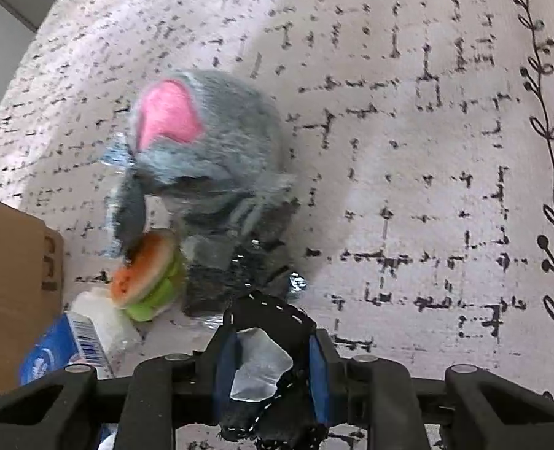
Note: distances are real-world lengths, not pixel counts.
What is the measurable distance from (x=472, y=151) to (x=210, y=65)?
0.21 meters

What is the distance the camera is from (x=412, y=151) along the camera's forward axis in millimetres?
234

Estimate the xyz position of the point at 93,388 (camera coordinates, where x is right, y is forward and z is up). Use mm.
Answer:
(-38, 86, -34)

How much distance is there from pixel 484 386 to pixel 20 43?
1.93 m

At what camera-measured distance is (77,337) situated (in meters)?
0.20

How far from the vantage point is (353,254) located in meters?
0.23

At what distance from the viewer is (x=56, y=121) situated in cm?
47.3

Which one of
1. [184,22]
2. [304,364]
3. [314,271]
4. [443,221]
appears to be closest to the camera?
[304,364]

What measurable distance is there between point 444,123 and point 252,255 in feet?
0.41

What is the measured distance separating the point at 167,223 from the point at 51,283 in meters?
0.12

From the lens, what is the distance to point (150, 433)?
65 millimetres

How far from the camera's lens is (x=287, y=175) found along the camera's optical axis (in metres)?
0.23

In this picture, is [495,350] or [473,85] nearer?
[495,350]

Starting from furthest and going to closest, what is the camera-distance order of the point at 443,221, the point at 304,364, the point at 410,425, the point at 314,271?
the point at 314,271
the point at 443,221
the point at 304,364
the point at 410,425

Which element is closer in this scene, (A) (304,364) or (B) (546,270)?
(A) (304,364)

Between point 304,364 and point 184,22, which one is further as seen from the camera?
point 184,22

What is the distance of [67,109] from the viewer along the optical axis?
0.47 metres

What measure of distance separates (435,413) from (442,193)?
15.1cm

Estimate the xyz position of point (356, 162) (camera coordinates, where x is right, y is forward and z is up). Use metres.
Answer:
(0.043, 0.246, 0.034)

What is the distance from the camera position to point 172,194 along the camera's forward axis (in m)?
0.23

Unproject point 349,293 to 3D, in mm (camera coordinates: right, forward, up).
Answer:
(35, 219, -33)

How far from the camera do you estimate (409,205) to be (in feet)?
0.73

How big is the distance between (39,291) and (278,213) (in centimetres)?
21.3
